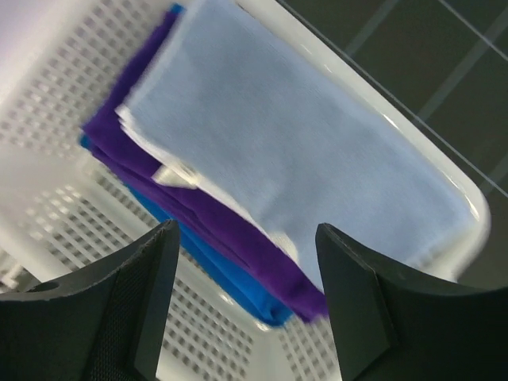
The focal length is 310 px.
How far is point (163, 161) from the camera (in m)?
0.269
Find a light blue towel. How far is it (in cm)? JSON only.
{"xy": [230, 101], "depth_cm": 24.0}
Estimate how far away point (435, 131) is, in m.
0.331
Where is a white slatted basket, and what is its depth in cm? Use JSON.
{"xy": [67, 213], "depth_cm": 28.5}
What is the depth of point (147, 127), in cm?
25.2
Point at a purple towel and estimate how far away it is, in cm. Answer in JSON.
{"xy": [221, 228], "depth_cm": 28.6}
